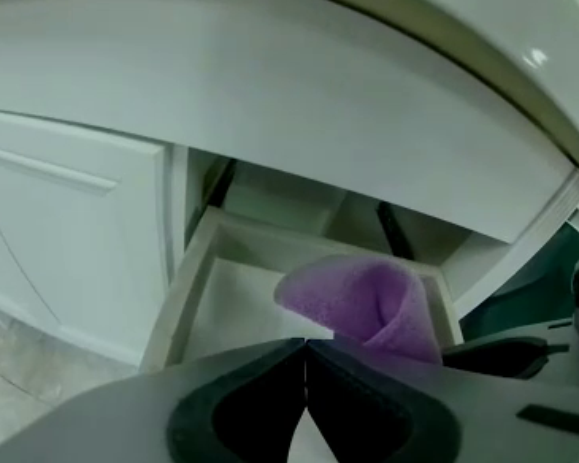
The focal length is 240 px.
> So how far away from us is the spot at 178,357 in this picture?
6.0 in
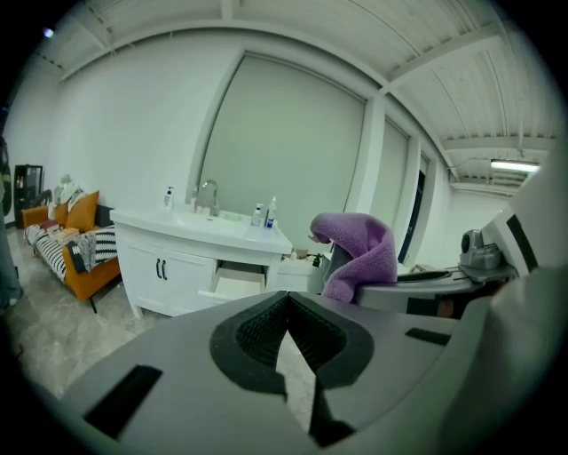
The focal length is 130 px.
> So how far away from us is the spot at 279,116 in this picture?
42.3 in
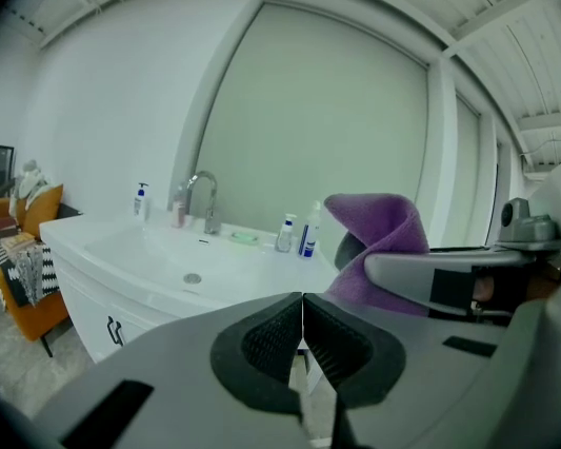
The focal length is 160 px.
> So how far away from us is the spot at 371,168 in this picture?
35.2 in
